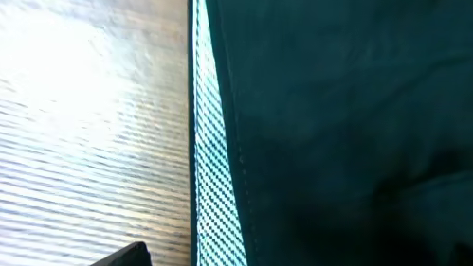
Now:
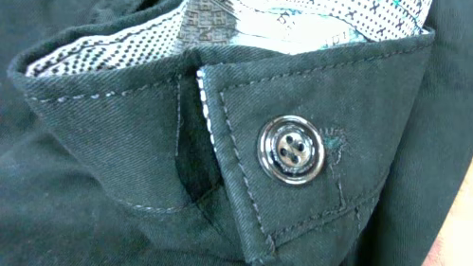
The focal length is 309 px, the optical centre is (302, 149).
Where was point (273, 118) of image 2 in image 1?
out of view
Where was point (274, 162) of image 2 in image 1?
out of view
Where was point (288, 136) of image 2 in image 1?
out of view
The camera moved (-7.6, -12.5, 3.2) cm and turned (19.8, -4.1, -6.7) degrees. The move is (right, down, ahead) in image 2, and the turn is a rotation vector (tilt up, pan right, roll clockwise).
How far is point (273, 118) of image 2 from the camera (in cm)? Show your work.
Match in image 1: out of view, so can't triangulate
Depth ≈ 8.2 cm
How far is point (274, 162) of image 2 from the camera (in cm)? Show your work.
Match in image 1: out of view, so can't triangulate
Depth ≈ 8.1 cm
